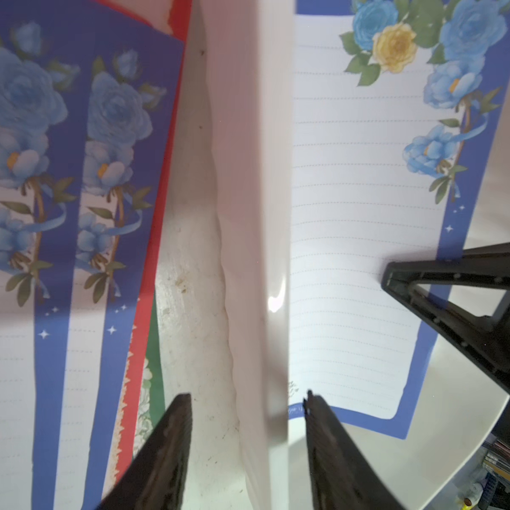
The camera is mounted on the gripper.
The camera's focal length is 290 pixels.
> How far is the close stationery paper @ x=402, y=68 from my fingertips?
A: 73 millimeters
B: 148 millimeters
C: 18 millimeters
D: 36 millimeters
B: 148 millimeters
